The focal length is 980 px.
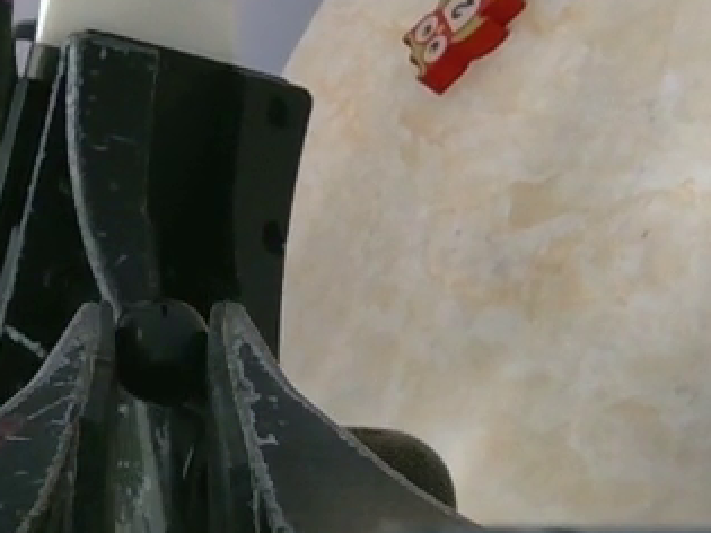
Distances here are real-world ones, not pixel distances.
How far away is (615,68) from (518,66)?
0.069 metres

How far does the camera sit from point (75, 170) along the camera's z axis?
0.218 m

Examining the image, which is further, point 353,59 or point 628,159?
point 353,59

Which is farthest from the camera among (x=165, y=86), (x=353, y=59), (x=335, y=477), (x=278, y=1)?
(x=278, y=1)

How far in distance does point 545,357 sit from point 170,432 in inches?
10.33

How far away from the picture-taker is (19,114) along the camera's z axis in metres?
0.233

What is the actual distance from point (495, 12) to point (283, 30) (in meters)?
0.290

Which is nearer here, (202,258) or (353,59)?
(202,258)

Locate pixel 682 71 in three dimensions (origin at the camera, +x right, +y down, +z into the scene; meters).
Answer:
(0.140, -0.086, 0.446)

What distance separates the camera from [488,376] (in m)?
0.454

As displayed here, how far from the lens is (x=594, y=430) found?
1.313 feet

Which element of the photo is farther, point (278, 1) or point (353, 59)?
point (278, 1)

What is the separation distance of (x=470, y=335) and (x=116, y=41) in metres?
0.282

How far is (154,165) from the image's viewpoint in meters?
0.244

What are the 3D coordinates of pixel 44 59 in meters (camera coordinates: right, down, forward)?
(-0.078, -0.051, 0.232)

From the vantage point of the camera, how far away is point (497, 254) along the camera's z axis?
0.484m

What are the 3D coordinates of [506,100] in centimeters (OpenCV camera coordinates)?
(7.8, -8.8, 52.9)

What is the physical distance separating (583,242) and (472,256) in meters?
0.065

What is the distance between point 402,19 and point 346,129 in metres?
0.084

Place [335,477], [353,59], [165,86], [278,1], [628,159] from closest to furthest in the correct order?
1. [335,477]
2. [165,86]
3. [628,159]
4. [353,59]
5. [278,1]

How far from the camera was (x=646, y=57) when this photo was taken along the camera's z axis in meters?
0.467

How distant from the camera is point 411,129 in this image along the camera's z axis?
0.583 metres

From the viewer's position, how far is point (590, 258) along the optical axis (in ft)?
1.442
